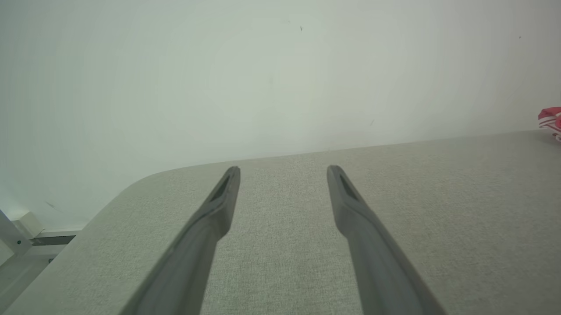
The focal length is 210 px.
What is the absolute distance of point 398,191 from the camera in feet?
0.98

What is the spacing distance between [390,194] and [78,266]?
423 millimetres

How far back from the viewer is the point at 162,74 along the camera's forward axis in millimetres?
544

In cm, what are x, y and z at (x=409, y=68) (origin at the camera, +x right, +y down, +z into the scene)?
(33.9, -26.1, 55.6)

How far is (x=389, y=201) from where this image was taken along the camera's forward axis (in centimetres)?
28.4

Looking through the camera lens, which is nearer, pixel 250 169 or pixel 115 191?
pixel 250 169

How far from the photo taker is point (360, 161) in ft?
1.30

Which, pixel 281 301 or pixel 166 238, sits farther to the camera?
pixel 166 238

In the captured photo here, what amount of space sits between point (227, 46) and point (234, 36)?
1.11 inches

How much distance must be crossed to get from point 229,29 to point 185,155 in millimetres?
369

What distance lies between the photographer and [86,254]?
27.5cm

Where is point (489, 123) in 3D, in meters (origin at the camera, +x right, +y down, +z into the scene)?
(0.638, -0.133, 0.630)

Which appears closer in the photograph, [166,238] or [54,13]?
[166,238]

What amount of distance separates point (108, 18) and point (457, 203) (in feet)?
2.58

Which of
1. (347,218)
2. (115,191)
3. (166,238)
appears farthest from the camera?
(115,191)

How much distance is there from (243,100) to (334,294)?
0.51 meters

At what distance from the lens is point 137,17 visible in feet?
1.60

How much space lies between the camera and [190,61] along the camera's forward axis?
21.03 inches

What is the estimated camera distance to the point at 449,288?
183 mm

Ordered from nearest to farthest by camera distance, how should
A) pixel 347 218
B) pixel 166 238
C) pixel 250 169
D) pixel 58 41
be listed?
pixel 347 218
pixel 166 238
pixel 250 169
pixel 58 41

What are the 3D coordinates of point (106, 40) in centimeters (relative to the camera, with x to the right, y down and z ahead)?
(-43.3, -31.3, 50.5)

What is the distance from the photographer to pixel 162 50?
521mm

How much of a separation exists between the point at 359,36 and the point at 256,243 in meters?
0.54
